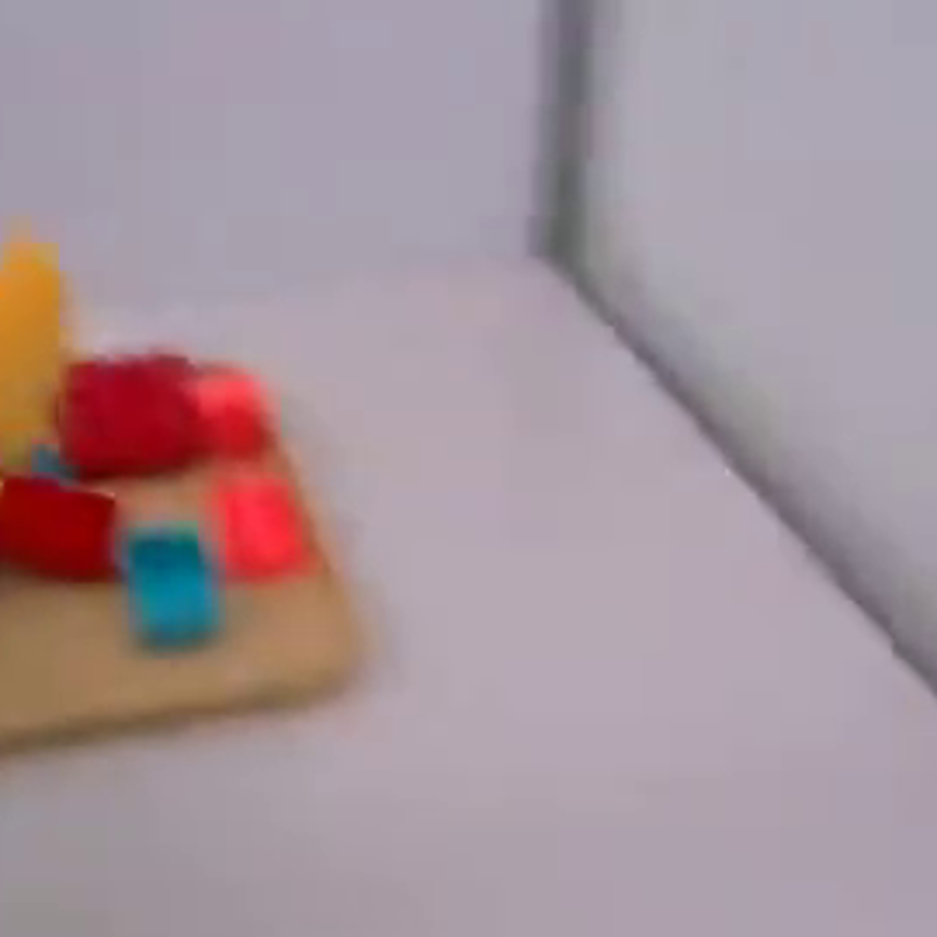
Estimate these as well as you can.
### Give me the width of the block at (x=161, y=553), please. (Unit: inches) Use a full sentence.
The block at (x=161, y=553) is approximately 1.3 inches in width.

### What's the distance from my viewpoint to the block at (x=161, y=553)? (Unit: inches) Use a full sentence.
From the viewpoint of this photo, the block at (x=161, y=553) is 20.6 inches away.

